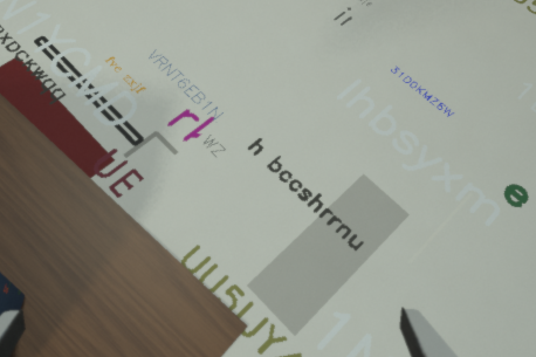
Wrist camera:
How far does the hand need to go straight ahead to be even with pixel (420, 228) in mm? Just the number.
128

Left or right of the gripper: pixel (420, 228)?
right

